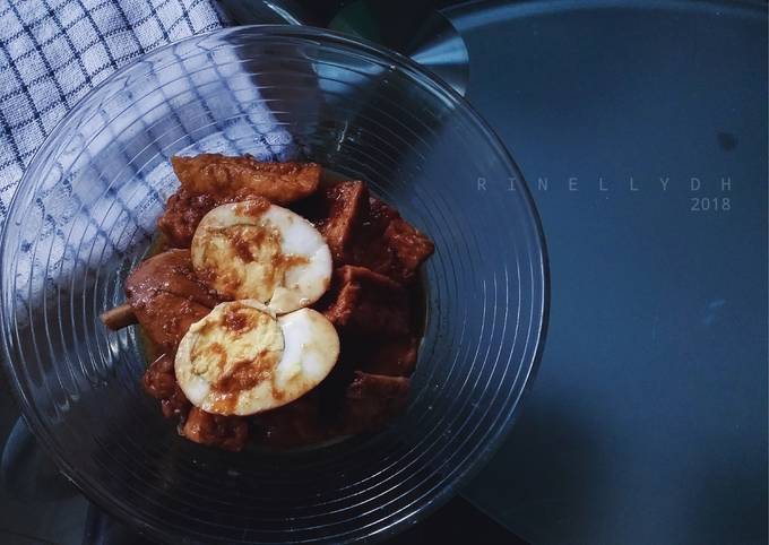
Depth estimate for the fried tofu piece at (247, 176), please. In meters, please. 0.476 m
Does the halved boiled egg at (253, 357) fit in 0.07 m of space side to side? yep
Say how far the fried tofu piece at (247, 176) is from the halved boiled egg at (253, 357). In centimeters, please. 6.5 cm
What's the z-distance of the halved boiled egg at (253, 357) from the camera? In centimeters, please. 45.4 cm
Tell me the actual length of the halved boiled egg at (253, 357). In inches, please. 2.2 in
